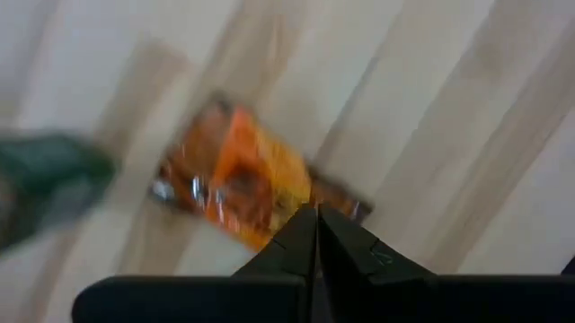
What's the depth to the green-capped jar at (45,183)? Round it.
around 5 inches
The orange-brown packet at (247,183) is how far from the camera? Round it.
around 7 inches
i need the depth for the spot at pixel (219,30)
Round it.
around 7 inches
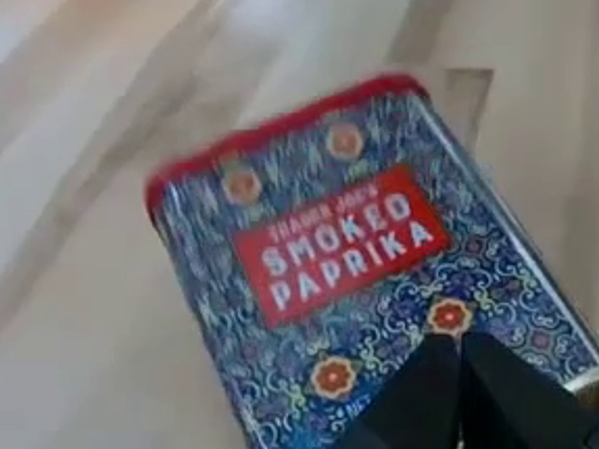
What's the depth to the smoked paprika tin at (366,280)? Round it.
around 5 inches
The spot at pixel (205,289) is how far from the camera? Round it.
around 5 inches
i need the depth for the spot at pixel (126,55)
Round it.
around 11 inches
